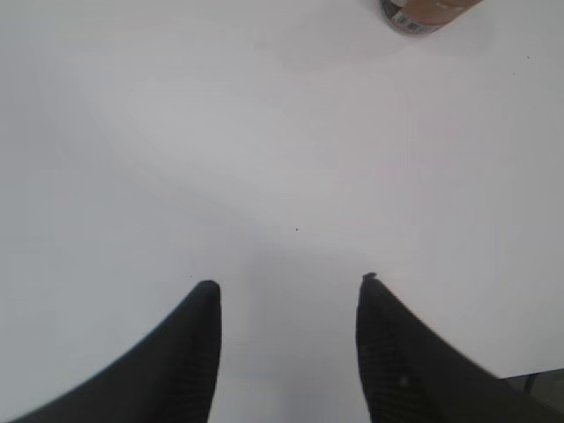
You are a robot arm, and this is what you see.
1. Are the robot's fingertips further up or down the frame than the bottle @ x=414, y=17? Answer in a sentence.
In the frame, the robot's fingertips appear further down.
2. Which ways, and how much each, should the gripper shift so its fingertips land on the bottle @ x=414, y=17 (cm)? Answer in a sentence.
Head 8.0 cm to the right, 8.0 cm up and 19.6 cm forward.
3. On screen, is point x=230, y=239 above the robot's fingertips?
Yes.
